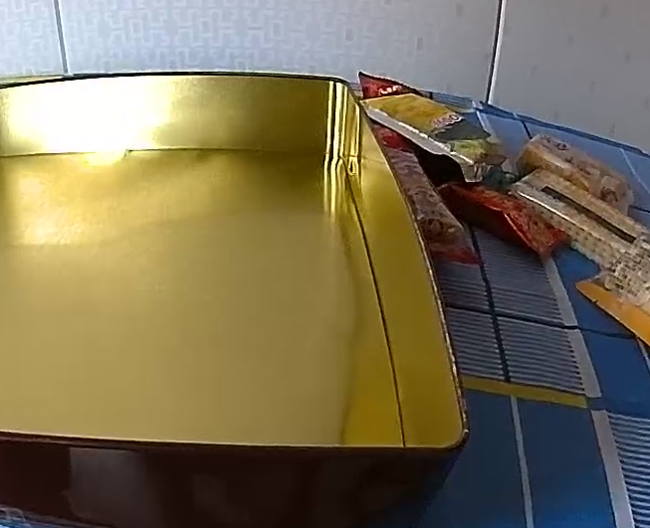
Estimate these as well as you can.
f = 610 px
How do the point at (286, 180) and the point at (611, 341) compare, which is closer to the camera?
Closer: the point at (611, 341)
dist the point at (227, 257) to the point at (448, 116)?
Straight line: 7.2 inches.
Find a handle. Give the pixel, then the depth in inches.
I can't answer that: there isn't a handle in the photo.
8 inches: is the large tin box at (68, 491) farther than that from the camera?
no
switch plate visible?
no
